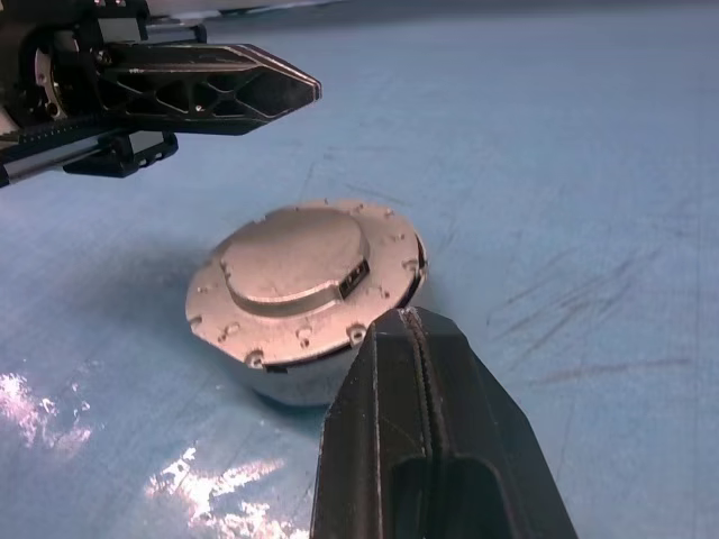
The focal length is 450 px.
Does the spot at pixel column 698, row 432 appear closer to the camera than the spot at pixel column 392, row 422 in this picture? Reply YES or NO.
NO.
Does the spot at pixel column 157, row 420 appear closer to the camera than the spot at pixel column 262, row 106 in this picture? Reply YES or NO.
NO.
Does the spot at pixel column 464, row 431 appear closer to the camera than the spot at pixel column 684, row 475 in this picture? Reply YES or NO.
YES.
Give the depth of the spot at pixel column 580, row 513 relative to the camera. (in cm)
About 13.2 centimeters.
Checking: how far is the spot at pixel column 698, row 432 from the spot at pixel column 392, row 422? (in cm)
Straight line: 13.3 centimeters.
